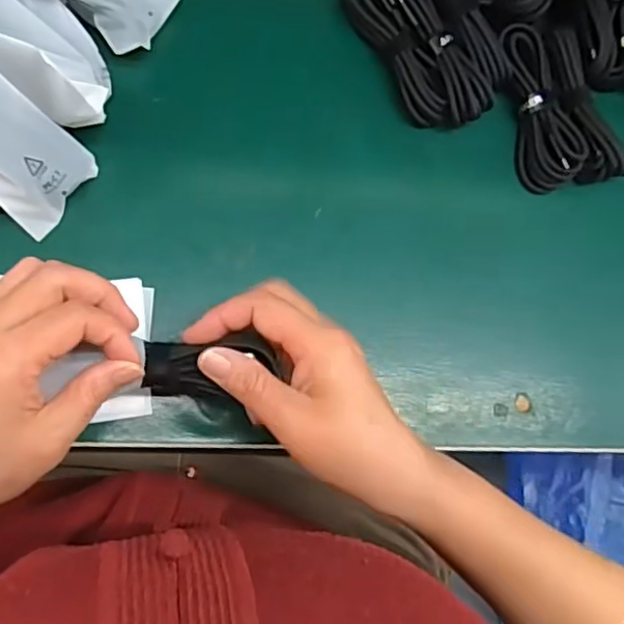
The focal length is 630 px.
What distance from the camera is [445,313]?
0.426 metres

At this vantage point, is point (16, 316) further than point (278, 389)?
No

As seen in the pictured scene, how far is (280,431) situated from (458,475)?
9.0cm

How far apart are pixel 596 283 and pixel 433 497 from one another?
0.237 m

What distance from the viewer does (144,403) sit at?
1.188 ft

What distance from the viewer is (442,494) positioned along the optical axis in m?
0.312

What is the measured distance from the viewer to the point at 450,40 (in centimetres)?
43.1

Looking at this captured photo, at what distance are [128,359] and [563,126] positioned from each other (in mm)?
331

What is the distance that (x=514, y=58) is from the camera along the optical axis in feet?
1.458

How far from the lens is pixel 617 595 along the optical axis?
1.127ft

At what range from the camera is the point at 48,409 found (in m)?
0.276

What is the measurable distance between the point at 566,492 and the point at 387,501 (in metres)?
0.837

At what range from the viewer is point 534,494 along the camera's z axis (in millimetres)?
1084

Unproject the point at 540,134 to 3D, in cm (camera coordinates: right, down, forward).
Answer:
(15.0, -12.0, 44.9)

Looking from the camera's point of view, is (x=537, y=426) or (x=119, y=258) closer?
(x=119, y=258)

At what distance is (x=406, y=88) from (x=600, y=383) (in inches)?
9.21

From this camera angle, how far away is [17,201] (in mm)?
342

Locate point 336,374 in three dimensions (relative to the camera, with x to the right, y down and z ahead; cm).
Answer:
(1.0, 2.9, 30.1)

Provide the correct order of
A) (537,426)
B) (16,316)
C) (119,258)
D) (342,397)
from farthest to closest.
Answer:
(537,426)
(119,258)
(342,397)
(16,316)

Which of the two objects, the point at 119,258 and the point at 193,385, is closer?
the point at 193,385

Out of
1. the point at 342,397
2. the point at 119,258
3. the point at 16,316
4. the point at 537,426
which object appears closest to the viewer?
the point at 16,316

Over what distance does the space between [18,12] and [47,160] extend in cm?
7.9

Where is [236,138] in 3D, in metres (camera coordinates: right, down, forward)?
(-0.052, -0.116, 0.416)
